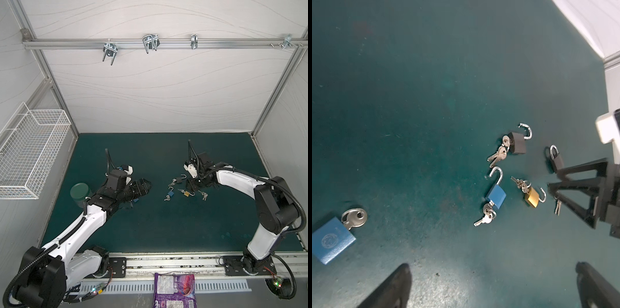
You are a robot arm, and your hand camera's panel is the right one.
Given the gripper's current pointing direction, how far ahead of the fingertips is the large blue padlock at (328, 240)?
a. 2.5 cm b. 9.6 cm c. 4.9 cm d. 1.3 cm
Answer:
c
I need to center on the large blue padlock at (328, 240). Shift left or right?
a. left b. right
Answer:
a
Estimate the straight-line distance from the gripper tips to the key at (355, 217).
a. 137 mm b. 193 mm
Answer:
a
